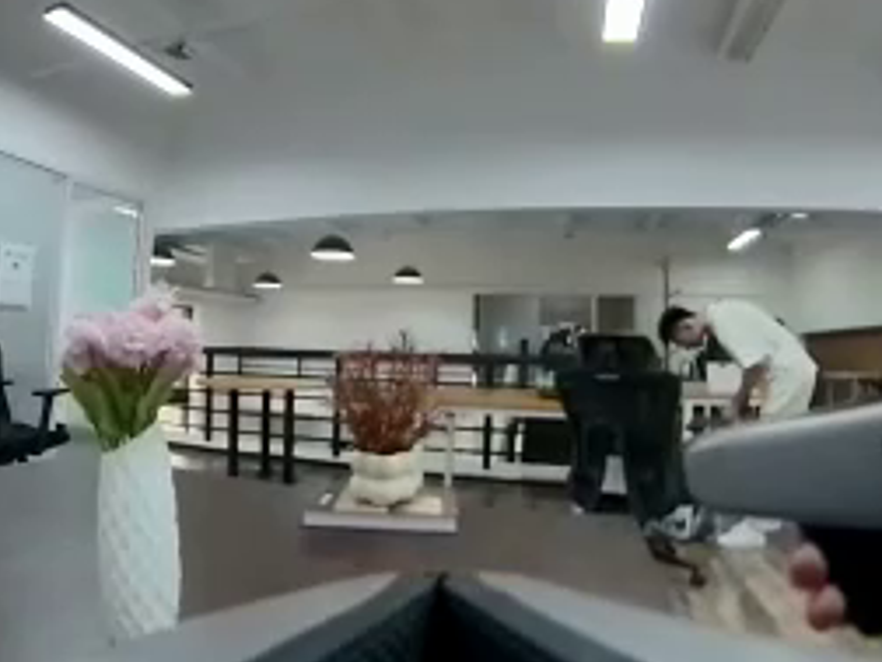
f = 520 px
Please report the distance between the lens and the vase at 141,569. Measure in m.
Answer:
roughly 0.382 metres
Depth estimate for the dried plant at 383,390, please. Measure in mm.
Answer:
roughly 785 millimetres
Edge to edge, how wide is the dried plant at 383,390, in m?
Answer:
roughly 0.151 metres
